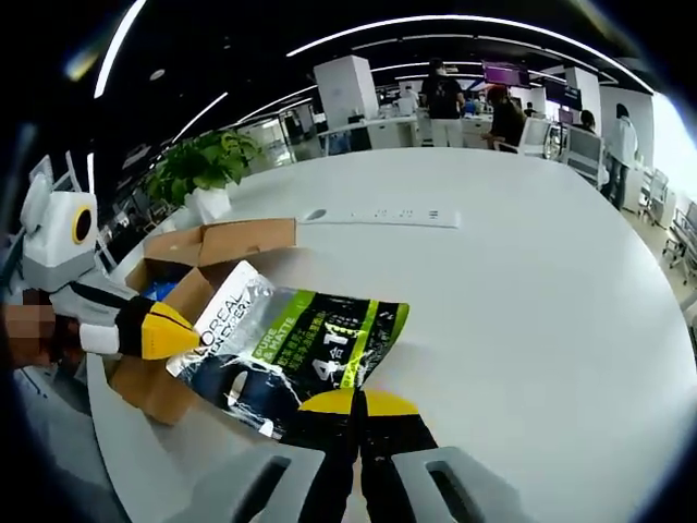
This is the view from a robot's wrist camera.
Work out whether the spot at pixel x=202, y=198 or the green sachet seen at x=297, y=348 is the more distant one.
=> spot at pixel x=202, y=198
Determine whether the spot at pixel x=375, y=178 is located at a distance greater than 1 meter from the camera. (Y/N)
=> N
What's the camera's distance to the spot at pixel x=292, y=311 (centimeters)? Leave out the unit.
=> 17.2
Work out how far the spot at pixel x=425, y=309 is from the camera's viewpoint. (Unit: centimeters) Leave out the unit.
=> 20.7
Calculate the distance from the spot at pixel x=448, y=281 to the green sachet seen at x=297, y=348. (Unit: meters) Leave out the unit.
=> 0.162
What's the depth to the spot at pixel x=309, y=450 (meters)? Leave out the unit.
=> 0.056
